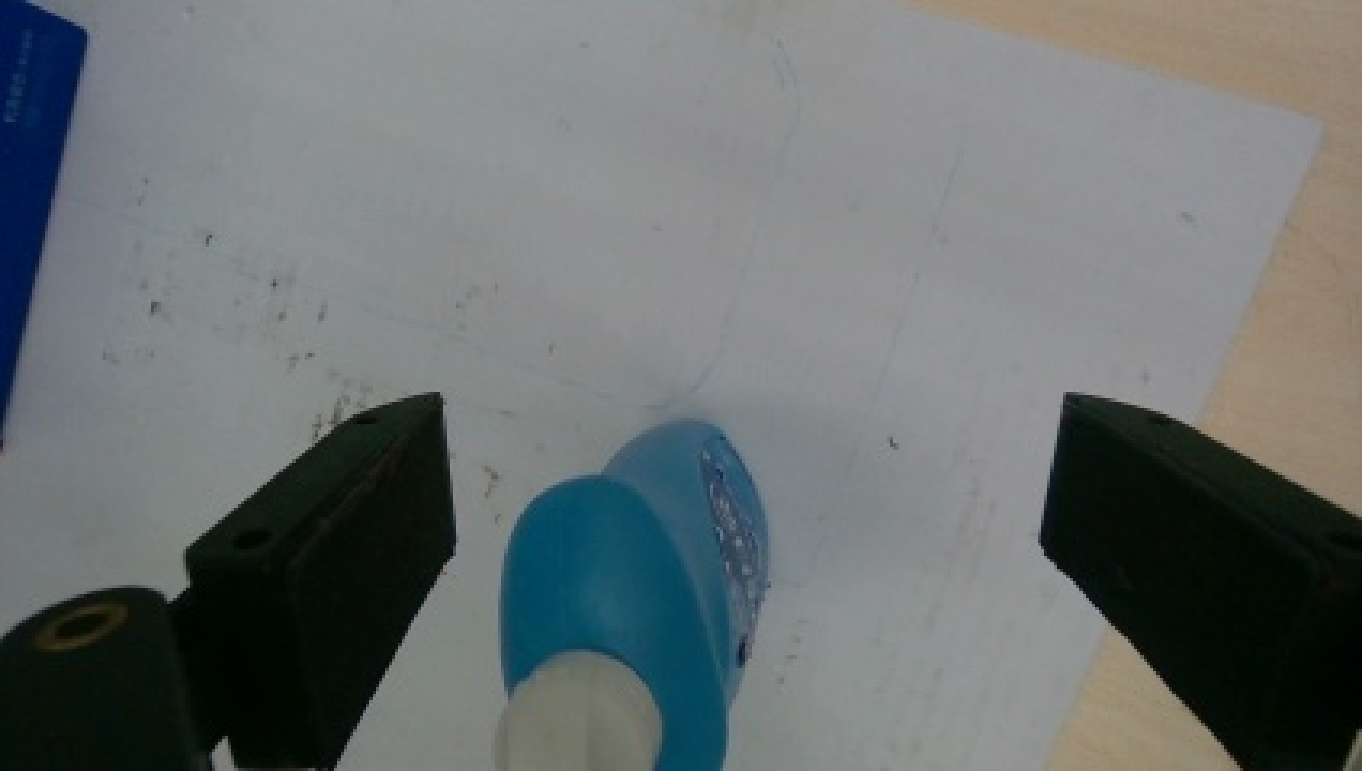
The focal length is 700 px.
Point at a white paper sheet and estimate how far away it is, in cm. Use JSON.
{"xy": [833, 226], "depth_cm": 30.8}
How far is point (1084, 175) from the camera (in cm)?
28.8
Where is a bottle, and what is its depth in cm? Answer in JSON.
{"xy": [637, 554], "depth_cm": 16.5}
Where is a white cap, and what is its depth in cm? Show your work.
Position in the image: (579, 717)
Edges: (505, 711), (656, 711)
Apparent size = 656 - 505 = 151 px
True size ~ 3.1 cm
Distance from the camera = focal length * true size / apparent size = 700 * 3.1 / 151 = 14.4 cm
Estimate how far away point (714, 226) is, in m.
0.317
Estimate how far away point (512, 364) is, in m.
0.339
